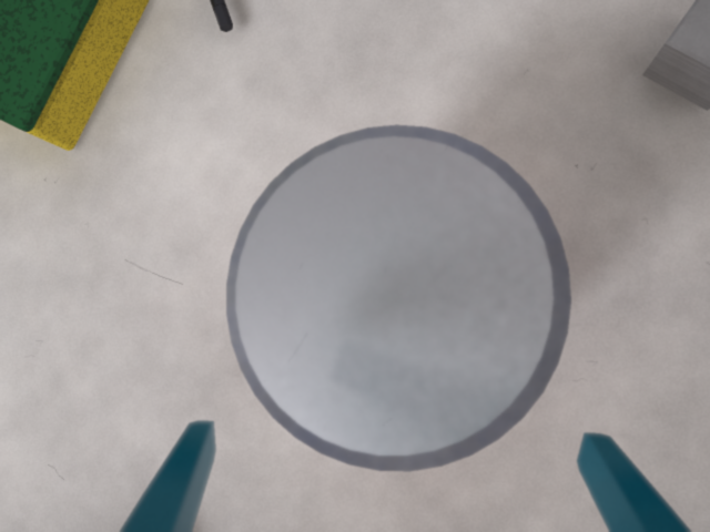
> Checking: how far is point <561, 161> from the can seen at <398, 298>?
About 0.135 meters apart.
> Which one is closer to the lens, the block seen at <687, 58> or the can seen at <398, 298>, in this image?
the can
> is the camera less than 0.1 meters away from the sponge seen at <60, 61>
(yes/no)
no
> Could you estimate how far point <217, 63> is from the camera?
The depth is 0.252 meters.
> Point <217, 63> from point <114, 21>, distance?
0.048 meters
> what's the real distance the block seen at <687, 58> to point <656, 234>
Best guess: 0.062 meters.
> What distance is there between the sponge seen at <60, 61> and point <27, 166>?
That's roughly 0.061 meters.
